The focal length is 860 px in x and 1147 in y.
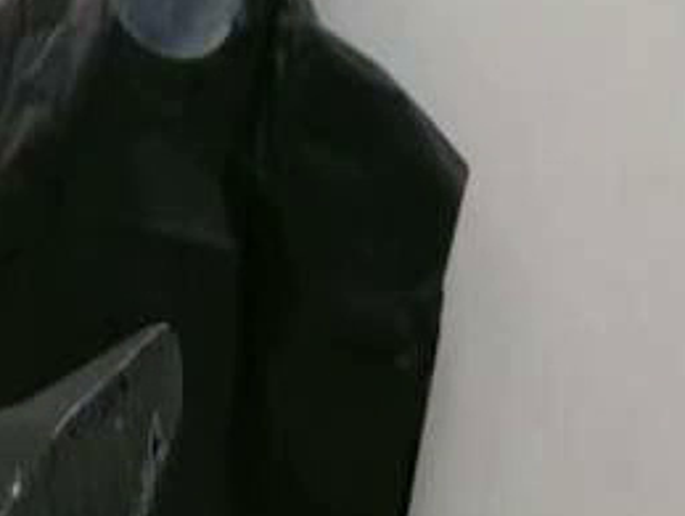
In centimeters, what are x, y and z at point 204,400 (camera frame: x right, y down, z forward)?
(-6.4, 5.2, 41.9)

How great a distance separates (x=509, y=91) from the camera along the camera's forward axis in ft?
1.403

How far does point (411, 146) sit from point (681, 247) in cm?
15.0

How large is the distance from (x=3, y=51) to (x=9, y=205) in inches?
2.08

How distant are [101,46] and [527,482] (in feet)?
0.851

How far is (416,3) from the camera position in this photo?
0.431m

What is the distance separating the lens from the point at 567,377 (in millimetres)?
432

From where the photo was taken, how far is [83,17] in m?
0.409

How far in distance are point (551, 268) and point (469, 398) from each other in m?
0.065

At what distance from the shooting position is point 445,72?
43.1 cm

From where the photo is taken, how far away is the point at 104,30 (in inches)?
15.96

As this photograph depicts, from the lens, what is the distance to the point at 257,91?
403 millimetres

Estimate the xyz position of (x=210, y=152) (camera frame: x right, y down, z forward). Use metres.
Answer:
(-0.059, -0.035, 0.407)

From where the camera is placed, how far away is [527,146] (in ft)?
1.405

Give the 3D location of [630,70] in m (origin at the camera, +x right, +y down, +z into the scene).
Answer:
(0.143, -0.070, 0.419)

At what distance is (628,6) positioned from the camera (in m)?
0.418

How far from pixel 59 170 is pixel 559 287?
24.2 cm

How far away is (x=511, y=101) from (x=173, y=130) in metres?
0.162
